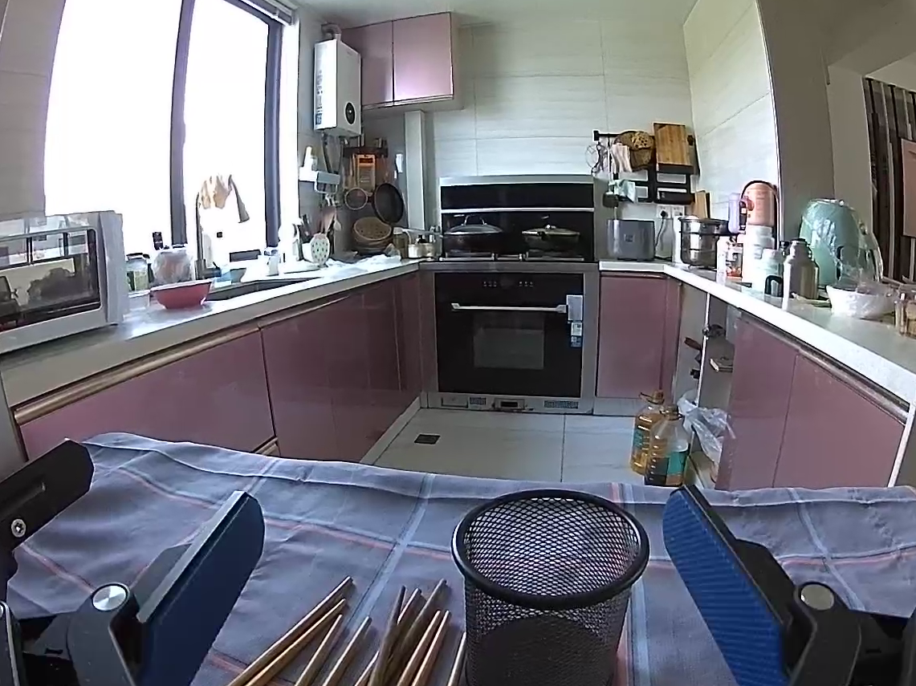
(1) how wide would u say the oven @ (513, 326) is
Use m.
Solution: Something like 0.816 m.
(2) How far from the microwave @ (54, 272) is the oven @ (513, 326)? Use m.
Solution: roughly 2.046 m
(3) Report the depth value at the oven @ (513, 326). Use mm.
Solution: Looks like 2460 mm.
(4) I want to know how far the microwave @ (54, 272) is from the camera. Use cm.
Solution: It's about 70.6 cm away.
